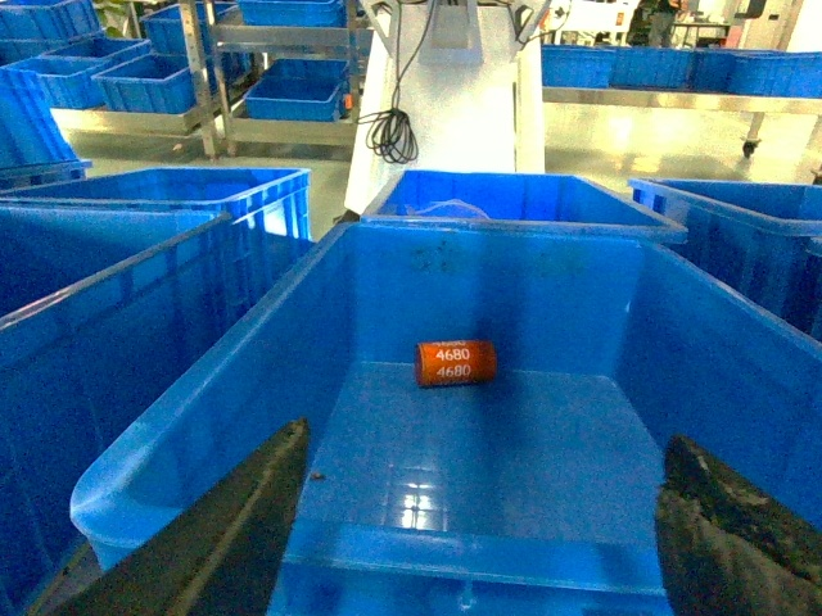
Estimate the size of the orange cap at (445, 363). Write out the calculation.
Physical span: about 8.5 cm
Endpoints: (417, 365), (496, 360)
Span in pixels = sqrt((496 - 417)^2 + (365 - 360)^2) = 79 px
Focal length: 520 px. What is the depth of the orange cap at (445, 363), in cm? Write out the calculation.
Distance from the camera = focal length * physical span / span in pixels = 520 * 8.5 / 79 = 55.9 cm
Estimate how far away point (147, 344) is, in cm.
41.5
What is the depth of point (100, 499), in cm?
15.1
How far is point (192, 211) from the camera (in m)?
0.58
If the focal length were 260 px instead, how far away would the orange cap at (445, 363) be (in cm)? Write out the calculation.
Distance from the camera = focal length * physical span / span in pixels = 260 * 8.5 / 79 = 28.0 cm
